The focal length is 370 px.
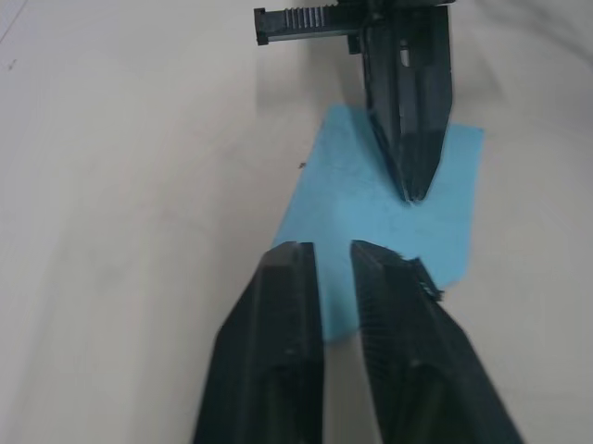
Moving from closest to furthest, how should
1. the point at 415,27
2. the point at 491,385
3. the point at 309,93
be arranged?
the point at 491,385 < the point at 415,27 < the point at 309,93

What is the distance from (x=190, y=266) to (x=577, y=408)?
145mm

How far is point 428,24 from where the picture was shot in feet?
0.475

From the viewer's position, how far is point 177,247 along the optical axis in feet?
0.540

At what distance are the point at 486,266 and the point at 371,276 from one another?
0.253ft

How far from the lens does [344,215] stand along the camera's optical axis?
6.09 inches

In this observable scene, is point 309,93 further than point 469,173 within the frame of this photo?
Yes

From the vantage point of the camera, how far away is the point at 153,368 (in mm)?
140

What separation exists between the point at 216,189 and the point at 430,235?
100 mm

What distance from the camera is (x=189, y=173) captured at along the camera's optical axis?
18.6 cm

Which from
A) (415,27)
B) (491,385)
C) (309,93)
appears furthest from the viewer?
(309,93)

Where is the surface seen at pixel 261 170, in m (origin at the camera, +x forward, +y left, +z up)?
(0.177, 0.017, 0.024)

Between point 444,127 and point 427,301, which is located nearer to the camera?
point 427,301

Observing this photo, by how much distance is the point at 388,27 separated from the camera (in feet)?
0.477

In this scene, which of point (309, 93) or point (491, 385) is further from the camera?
point (309, 93)

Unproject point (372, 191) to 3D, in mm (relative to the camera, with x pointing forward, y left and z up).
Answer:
(158, -33, 13)

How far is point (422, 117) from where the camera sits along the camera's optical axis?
0.147m

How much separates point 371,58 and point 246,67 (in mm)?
96

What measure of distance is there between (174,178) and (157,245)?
0.038 metres

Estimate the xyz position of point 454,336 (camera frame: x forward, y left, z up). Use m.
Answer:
(0.065, -0.028, -0.021)

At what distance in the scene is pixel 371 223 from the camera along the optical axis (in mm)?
152

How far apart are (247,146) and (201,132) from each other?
0.103ft

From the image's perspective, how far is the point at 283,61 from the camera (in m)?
0.215
